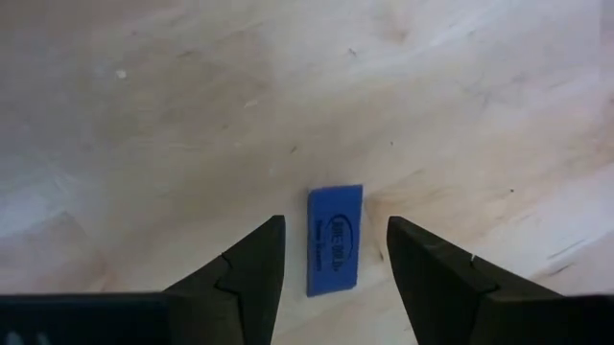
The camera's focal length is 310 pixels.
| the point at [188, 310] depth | 0.038 meters |
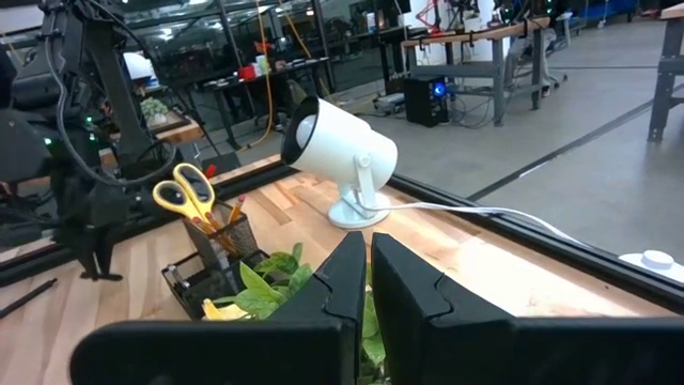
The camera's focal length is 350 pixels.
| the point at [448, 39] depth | 3.171 meters |
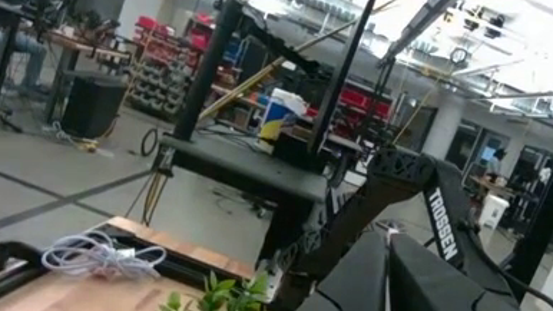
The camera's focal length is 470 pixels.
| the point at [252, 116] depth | 1.776 meters |
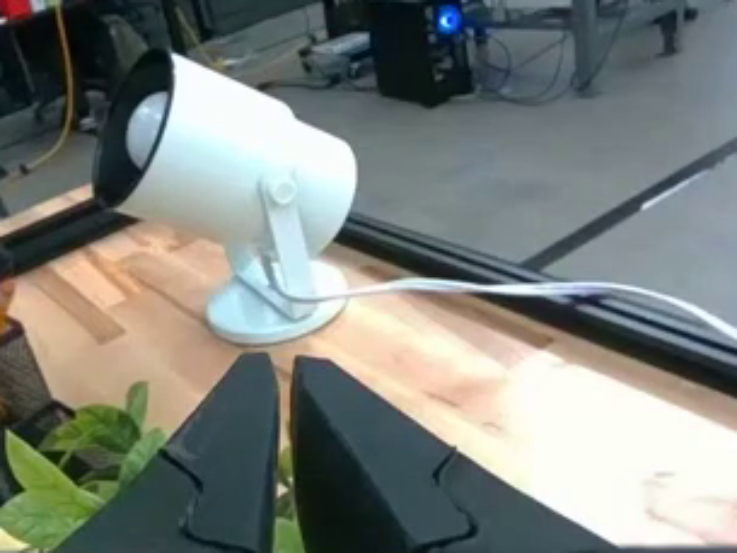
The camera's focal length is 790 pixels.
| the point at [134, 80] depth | 0.510 meters |
